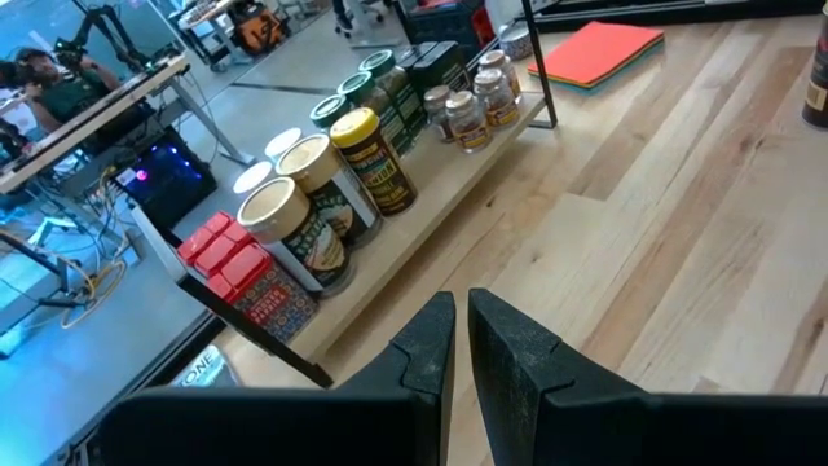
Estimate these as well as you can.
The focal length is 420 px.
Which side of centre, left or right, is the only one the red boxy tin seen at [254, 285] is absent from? Right
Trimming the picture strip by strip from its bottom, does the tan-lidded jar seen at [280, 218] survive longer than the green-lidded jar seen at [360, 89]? No
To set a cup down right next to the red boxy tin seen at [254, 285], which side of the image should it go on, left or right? Left
